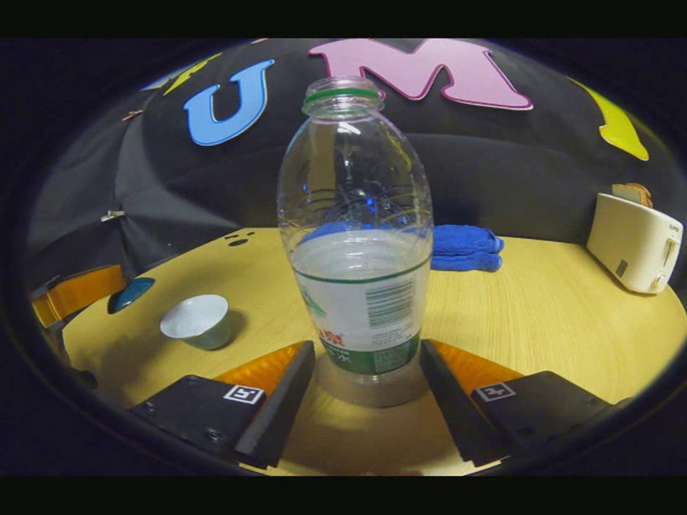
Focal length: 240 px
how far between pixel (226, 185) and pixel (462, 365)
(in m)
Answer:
0.763 meters
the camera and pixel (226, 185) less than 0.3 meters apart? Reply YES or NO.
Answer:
NO
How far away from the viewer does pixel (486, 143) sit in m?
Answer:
0.414 meters
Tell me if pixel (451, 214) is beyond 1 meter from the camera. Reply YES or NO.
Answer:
NO
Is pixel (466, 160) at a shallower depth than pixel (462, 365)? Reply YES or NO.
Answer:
NO
